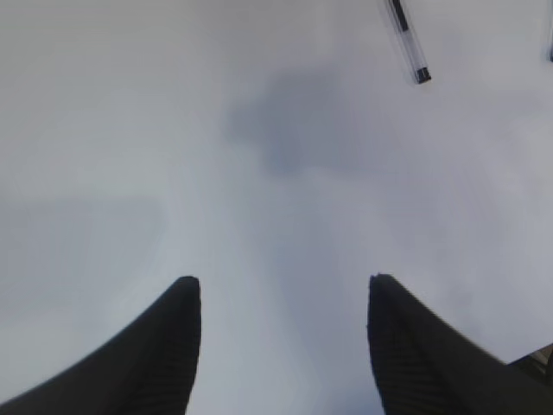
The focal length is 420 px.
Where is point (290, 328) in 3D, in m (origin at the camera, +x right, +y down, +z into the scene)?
(0.009, 0.086, 0.271)

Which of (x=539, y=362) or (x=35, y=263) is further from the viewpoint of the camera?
(x=539, y=362)

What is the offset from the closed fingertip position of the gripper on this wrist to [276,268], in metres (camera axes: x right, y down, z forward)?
(-0.003, 0.017, 0.152)

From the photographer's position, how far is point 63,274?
0.259 m

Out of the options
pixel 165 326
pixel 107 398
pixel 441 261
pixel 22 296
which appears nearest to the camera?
pixel 107 398

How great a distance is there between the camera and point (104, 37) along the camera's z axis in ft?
0.887

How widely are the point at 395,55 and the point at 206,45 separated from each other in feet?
0.414

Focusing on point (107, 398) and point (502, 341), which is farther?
point (502, 341)

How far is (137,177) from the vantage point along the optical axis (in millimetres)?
267

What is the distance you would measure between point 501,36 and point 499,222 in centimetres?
12.9

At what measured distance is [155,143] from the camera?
269 millimetres

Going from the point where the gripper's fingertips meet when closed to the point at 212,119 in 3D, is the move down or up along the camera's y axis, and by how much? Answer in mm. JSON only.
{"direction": "up", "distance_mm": 79}

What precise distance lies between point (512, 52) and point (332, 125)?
0.140 metres

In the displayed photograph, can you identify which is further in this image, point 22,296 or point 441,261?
point 441,261

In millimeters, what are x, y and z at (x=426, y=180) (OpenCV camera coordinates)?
(100, -9, 287)

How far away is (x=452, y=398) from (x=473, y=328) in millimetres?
247

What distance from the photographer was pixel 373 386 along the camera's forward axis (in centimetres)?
27.5

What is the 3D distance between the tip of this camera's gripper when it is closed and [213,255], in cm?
15.4

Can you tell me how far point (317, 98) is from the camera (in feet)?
0.926

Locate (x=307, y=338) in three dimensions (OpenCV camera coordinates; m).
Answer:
(0.019, 0.093, 0.272)

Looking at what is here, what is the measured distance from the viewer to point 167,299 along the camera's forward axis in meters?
0.102

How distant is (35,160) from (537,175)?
1.078ft

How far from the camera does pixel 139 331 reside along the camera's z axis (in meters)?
0.088

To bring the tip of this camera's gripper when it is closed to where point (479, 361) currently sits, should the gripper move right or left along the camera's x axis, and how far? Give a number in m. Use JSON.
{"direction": "right", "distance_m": 0.034}

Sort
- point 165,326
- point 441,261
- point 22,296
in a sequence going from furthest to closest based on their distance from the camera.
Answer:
point 441,261, point 22,296, point 165,326

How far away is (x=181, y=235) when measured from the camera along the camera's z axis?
26.8cm

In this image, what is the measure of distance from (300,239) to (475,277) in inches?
4.77
